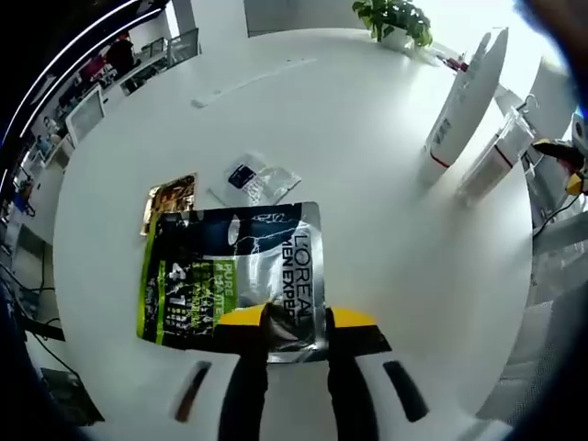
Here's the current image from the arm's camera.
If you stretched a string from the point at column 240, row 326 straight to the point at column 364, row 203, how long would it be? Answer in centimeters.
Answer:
About 13.3 cm
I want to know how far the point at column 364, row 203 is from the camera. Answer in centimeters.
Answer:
About 15.9 cm
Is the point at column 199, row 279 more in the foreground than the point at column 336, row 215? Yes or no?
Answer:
Yes
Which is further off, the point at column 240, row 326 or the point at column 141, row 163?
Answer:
The point at column 141, row 163
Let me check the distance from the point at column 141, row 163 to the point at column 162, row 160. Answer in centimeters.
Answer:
About 4.6 cm
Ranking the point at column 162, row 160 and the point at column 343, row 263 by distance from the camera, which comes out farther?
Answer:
The point at column 162, row 160
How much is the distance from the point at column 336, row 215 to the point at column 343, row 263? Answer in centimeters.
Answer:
About 3.9 cm
